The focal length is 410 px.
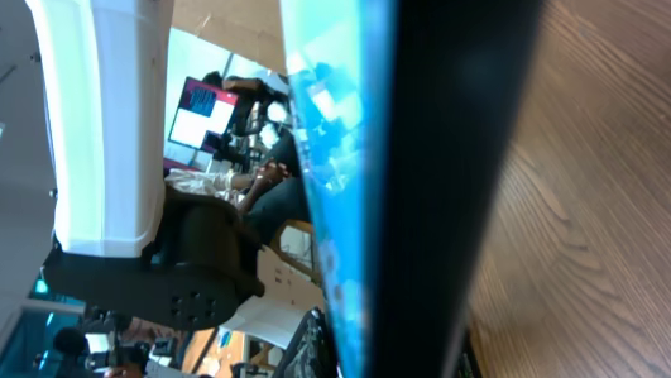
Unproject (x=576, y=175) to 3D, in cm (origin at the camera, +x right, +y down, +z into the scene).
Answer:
(28.0, -1.6, 46.0)

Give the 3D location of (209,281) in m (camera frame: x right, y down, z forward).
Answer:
(-0.091, 0.067, 0.302)

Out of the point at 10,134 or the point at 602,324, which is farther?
the point at 10,134

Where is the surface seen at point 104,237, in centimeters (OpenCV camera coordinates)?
(-15.2, 3.1, 27.5)

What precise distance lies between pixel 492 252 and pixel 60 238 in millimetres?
479

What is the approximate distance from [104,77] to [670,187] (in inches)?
18.27

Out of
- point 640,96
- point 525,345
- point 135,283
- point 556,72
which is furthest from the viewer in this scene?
point 556,72

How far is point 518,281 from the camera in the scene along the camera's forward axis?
0.493 meters

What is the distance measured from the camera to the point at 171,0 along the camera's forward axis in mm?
236

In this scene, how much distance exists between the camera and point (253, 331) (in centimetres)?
35.6

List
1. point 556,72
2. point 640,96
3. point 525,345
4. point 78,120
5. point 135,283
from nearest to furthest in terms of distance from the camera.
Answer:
point 78,120 < point 135,283 < point 640,96 < point 525,345 < point 556,72

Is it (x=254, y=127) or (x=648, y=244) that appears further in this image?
(x=254, y=127)

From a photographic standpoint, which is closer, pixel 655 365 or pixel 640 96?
pixel 655 365

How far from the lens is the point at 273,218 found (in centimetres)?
166.2

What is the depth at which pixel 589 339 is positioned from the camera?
39.7 centimetres

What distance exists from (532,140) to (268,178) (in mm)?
1337

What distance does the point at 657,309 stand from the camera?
13.80 inches

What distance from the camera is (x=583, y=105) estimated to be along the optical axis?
0.477 m

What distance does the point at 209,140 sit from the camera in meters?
2.320

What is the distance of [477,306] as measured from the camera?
541 millimetres

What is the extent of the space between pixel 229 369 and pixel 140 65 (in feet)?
4.454

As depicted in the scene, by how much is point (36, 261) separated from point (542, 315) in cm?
400.7
